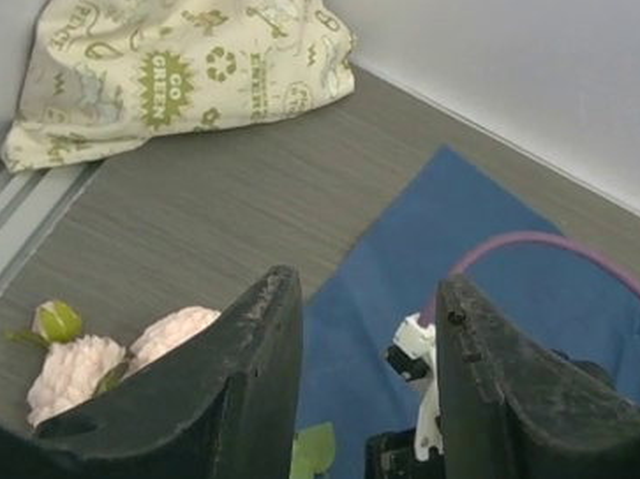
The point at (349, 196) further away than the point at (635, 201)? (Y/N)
N
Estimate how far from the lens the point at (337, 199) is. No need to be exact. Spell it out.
Seventy-one centimetres
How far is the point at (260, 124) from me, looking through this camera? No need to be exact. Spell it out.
Seventy-two centimetres
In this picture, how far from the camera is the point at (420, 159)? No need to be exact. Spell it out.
Seventy-eight centimetres
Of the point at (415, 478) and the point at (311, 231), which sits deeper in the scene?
The point at (311, 231)
